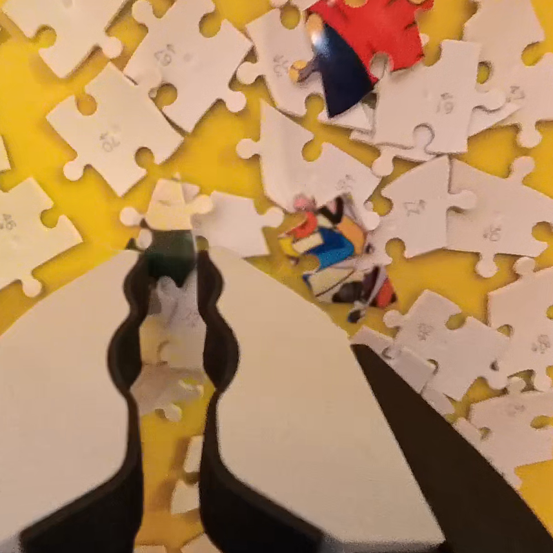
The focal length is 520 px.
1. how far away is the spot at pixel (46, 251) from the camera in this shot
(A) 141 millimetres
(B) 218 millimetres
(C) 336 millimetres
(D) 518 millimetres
(A)
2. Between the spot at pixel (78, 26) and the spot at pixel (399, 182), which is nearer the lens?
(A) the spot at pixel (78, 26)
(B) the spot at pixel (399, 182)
(A)
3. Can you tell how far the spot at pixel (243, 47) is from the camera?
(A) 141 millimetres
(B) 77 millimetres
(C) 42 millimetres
(A)
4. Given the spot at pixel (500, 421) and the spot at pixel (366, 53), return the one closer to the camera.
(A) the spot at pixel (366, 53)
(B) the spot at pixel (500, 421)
(A)
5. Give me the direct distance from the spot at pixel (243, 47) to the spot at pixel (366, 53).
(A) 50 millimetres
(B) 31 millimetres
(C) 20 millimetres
(B)
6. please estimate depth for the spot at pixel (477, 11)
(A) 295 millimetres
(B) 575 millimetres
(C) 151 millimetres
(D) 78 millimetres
(C)
